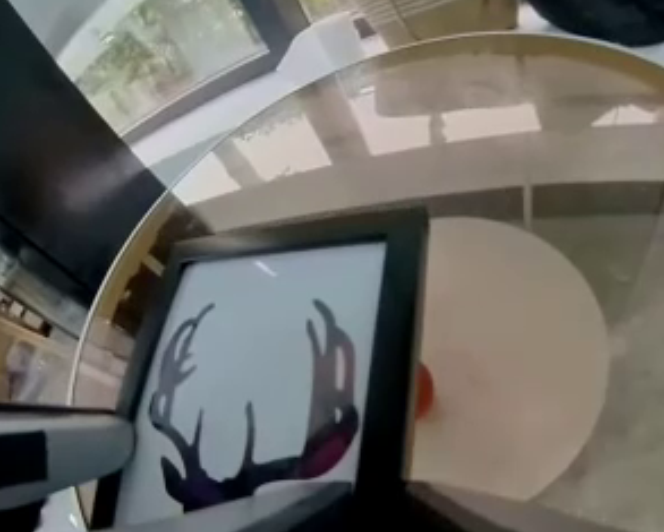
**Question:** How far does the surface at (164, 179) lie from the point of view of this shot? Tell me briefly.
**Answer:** 34.7 inches from the camera.

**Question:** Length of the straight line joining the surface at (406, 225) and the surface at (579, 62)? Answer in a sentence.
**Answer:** My estimate is 12.5 inches.

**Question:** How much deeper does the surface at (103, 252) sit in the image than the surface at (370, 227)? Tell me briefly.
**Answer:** 23.7 inches.

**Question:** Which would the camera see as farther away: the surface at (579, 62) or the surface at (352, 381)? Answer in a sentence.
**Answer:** The surface at (579, 62), it's more distant.

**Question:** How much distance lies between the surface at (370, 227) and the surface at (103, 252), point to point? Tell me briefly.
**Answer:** ~32.1 inches

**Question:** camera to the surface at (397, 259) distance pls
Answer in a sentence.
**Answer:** It's roughly 5.3 inches from the lens.

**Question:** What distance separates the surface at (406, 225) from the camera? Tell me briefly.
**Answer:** Roughly 5.5 inches from the viewpoint.

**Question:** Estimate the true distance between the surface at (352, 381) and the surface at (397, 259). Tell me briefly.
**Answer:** Somewhere around 2.0 inches.

